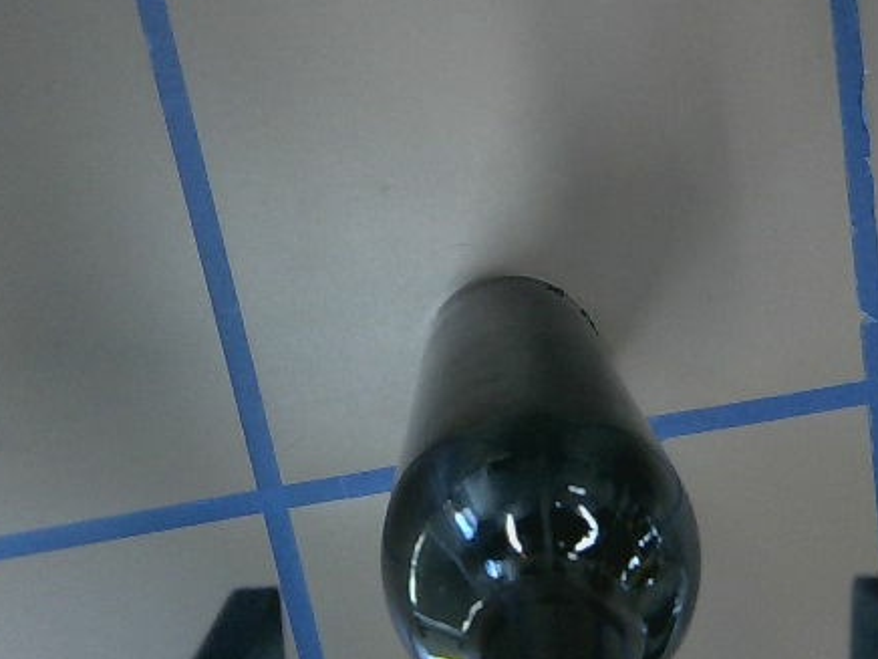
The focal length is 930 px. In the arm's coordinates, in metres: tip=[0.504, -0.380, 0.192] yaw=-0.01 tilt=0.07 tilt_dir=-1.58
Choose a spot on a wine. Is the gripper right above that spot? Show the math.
Wine: pixel (538, 438)
Where the gripper would land: (551, 526)
Gap right in the image ≈ -0.002 m
Gap up in the image ≈ 0.012 m
Image right, in the arm's axes = (cos(yaw), sin(yaw)) = (cos(-0.01), sin(-0.01)) = (1.000, -0.010)
Image up, in the arm's axes = (-sin(yaw), cos(yaw)) = (0.010, 1.000)
Move = gap right × image right + gap up × image up = -0.002 × (1.000, -0.010) + 0.012 × (0.010, 1.000) = (-0.002, 0.012) m
Goal = tip + move = (0.504, -0.380) + (-0.002, 0.012) = (0.502, -0.368) m
Distance to move = √((-0.002)² + 0.012²) = 0.012 m
Lined up (within 0.02 m)? 0.012 < 0.02, so yes
